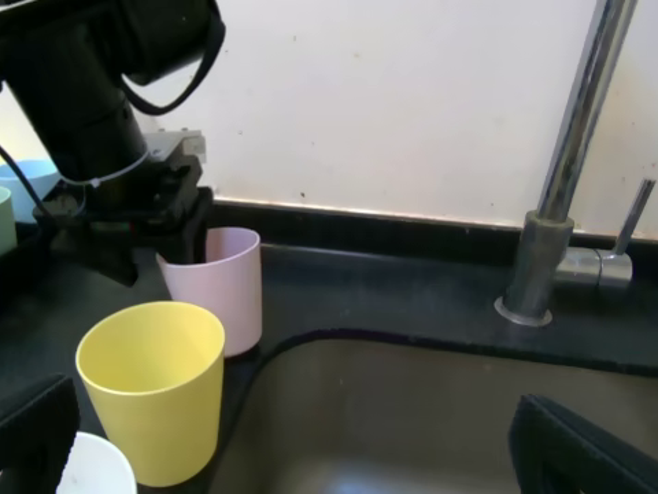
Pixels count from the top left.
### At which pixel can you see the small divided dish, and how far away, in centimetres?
No small divided dish visible.

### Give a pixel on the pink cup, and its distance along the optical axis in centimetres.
<217, 287>, 30.2 centimetres

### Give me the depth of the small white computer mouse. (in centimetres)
Not found.

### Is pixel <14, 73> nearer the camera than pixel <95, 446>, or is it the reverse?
Pixel <95, 446>.

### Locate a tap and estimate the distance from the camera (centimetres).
<570, 151>, 36.4 centimetres

